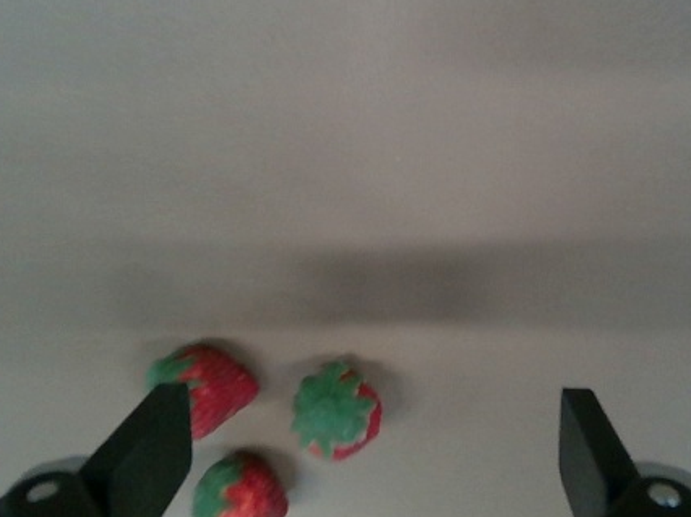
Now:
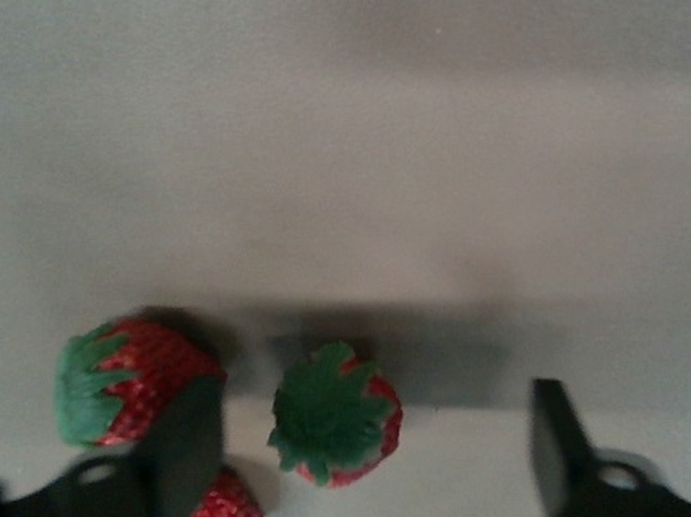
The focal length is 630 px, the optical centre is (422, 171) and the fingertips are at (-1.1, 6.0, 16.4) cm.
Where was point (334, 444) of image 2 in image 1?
[334, 432]
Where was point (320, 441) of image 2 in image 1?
[324, 430]
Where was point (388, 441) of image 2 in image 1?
[373, 426]
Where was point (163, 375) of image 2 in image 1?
[220, 390]
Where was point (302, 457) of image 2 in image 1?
[313, 442]
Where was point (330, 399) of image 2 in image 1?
[331, 400]
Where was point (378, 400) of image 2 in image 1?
[364, 400]
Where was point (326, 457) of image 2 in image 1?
[330, 441]
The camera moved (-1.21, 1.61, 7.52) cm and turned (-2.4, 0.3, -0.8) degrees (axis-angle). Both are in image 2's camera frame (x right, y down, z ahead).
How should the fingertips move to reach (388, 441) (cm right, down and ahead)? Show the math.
In image 1: (373, 426)
Lens distortion: small
Corrected for the turn = (373, 426) rotated by (2.4, -0.3, 0.8) degrees = (367, 395)
Shift in y = 395 − 441 = -46 px
Pixels from centre = 395 − 171 = 224 px
Depth = (focal length × move down − pixels from centre × move ahead) ÷ shift = (630 × 1.61 − 224 × 7.52) ÷ (-46) = (1014.3 − 1684.48) ÷ (-46) = -670.18 ÷ (-46) = 14.6 cm
Right of the camera = (x − centre x) × depth ÷ focal length = (388 − 422) × 14.6 ÷ 630 = -0.8 cm
Down from the camera = (y − centre y) × depth ÷ focal length = (441 − 171) × 14.6 ÷ 630 = 6.3 cm
Offset = (right, down, depth) − fingertips = (-0.8, 6.3, 14.6) − (-1.1, 6.0, 16.4) = (0.3, 0.3, -1.8) cm
If I closed now, would that point be between the fingertips? yes
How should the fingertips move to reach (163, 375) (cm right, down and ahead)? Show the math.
In image 1: (220, 390)
Lens distortion: small
Corrected for the turn = (220, 390) rotated by (2.4, -0.3, 0.8) degrees = (216, 358)
Shift in x = 216 − 163 = 53 px
Pixels from centre = 216 − 422 = -206 px
Depth = (focal length × move right − pixels from centre × move ahead) ÷ shift = (630 × (-1.21) − (-206) × 7.52) ÷ 53 = (-762.3 − (-1549.12)) ÷ 53 = 786.82 ÷ 53 = 14.8 cm
Right of the camera = (x − centre x) × depth ÷ focal length = (163 − 422) × 14.8 ÷ 630 = -6.1 cm
Down from the camera = (y − centre y) × depth ÷ focal length = (375 − 171) × 14.8 ÷ 630 = 4.8 cm
Offset = (right, down, depth) − fingertips = (-6.1, 4.8, 14.8) − (-1.1, 6.0, 16.4) = (-5.0, -1.2, -1.6) cm
If I closed now, would that point be between the fingertips? no
